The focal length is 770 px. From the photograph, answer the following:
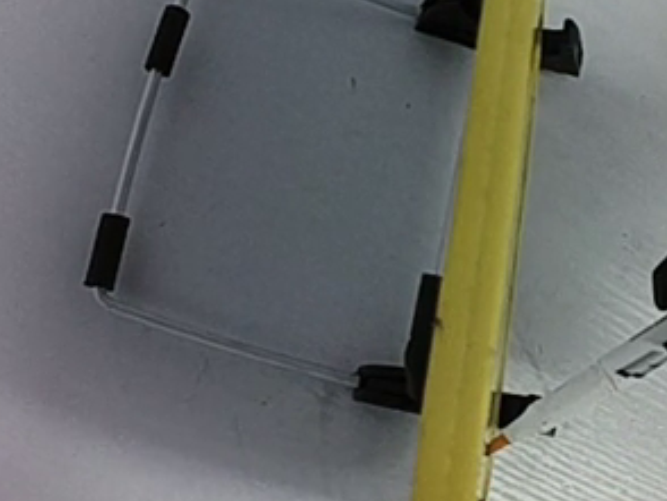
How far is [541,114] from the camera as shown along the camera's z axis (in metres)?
0.321

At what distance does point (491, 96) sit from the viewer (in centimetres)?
7.2

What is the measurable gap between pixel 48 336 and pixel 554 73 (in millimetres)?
238

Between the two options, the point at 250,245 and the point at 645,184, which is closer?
the point at 250,245

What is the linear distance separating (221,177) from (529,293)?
0.128 m

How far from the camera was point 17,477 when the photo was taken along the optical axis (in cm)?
25.5

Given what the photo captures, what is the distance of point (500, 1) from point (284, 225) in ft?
0.721

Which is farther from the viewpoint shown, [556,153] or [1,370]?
[556,153]

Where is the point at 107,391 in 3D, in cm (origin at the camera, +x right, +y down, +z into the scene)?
(-8.1, 5.1, 26.8)

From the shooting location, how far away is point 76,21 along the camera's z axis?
11.75 inches

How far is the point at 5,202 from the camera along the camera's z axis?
27.7 centimetres

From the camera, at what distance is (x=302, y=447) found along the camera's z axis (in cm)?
27.3

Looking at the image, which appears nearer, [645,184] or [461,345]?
[461,345]

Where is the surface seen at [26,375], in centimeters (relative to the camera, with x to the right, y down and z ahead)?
(-11.1, 4.7, 26.4)

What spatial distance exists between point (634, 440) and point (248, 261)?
16.8 centimetres

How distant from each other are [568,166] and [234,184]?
0.140 metres

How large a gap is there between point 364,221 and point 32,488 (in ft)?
0.524

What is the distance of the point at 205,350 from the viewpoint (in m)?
0.277

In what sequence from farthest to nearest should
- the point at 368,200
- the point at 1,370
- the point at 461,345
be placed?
the point at 368,200, the point at 1,370, the point at 461,345

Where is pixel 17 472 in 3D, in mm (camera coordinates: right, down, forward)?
(-113, 81, 255)

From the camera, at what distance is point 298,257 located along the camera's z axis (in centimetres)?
29.0

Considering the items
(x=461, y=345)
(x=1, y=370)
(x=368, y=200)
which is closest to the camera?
(x=461, y=345)

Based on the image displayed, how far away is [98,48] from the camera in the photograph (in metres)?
0.297
